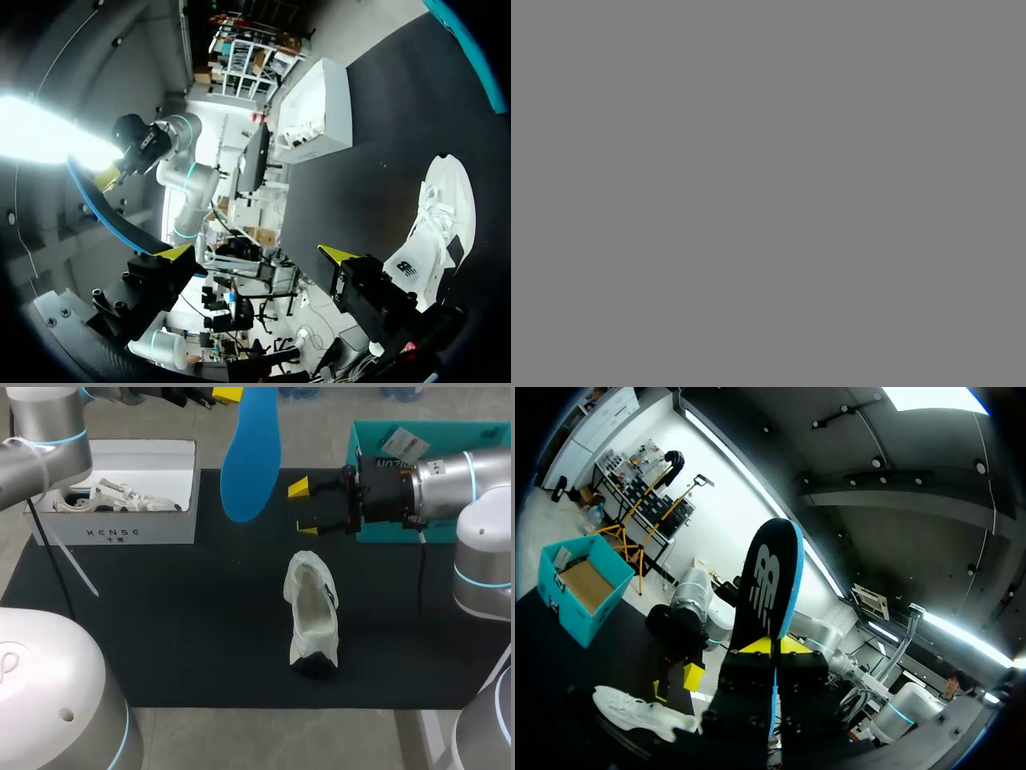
camera to the spot at pixel (231,124) distance pls
Roughly is fine.
=> Maybe 469 centimetres.
Does the spot at pixel (218,61) or the spot at pixel (291,322) sit farther from the camera?
=> The spot at pixel (218,61) is deeper.
Along the camera's depth axis, how much farther is the spot at pixel (233,131) than the spot at pixel (248,333)? Roughly is fine.
=> 171 centimetres more distance.
I want to know how far the spot at pixel (183,80) is from the camera. Roughly is fine.
=> 370 centimetres, roughly.
From the camera, how far is the spot at pixel (342,293)? Roughly is fine.
=> I'd say 7 centimetres.
What distance is there between the spot at pixel (231,124) and the spot at pixel (291,322)? Roughly is fine.
=> Close to 487 centimetres.
Estimate, in the real 3D scene, the distance from the spot at pixel (342,293) to the spot at pixel (183,80). Roughly is fine.
=> Around 520 centimetres, point to point.
